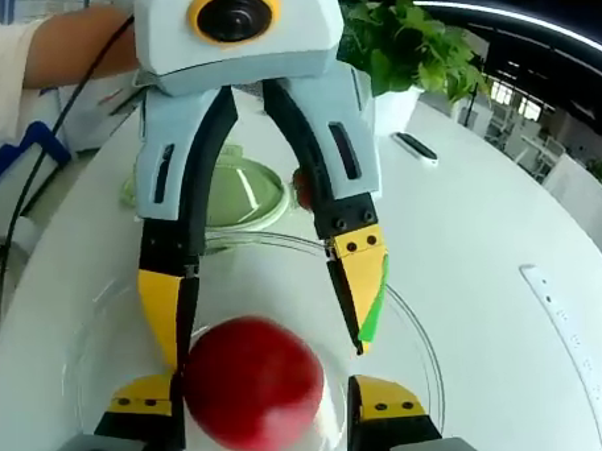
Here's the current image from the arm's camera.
Q: How far does the camera sit from the point at (281, 98)? Use a full sentence.
A: The camera sees the point at (281, 98) at a depth of 11.8 cm.
Q: From the camera, how far is the point at (167, 240)? Use a full sentence.
A: The distance from the camera to the point at (167, 240) is 10.6 cm.
Q: From where the camera is, is the point at (271, 277) the more distant one compared to the point at (151, 412)?
A: Yes.
Q: How far back from the lens is the point at (87, 193)? Use a full sentence.
A: Judging by eye, the point at (87, 193) is 27.0 cm from the camera.
Q: Tell me the distance between the point at (151, 412) and the point at (87, 193). Use a full sentence.
A: The point at (151, 412) and the point at (87, 193) sit about 31.4 cm from each other.
